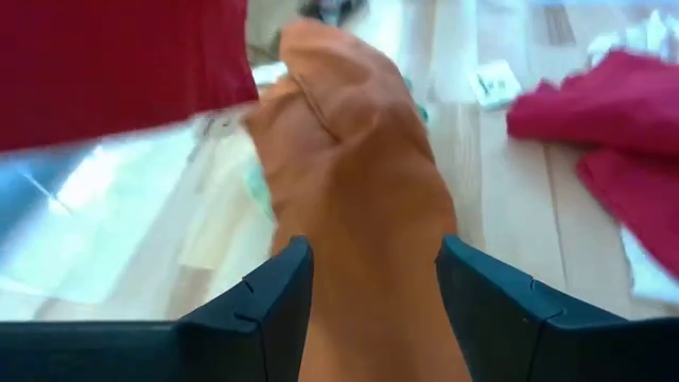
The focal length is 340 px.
Q1. On the image's horizontal axis, does the red towel @ (611,110) fall left or right of the orange cloth @ (362,197)?
A1. right

Q2. If the orange cloth @ (362,197) were slid to the red towel @ (611,110), which way would it move in the image, down or up?
A2. up

